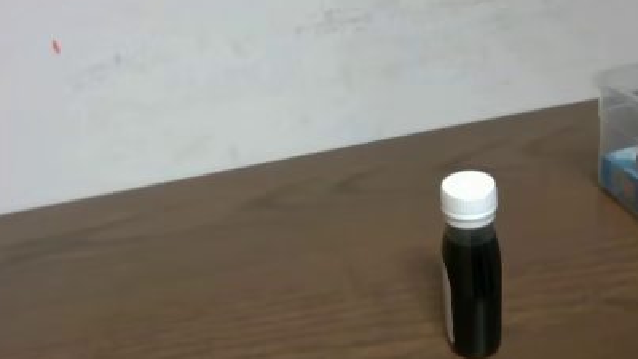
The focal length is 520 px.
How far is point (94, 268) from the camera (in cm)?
46.9
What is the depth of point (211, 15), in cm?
53.1
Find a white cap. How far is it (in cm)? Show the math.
Location: (469, 185)
Edge pixels: (468, 171), (468, 227)
Apparent span = 227 − 171 = 56 px
Actual span ≈ 3.1 cm
Depth = focal length × actual span / apparent span = 520 × 3.1 / 56 = 28.8 cm
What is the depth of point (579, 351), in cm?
31.5
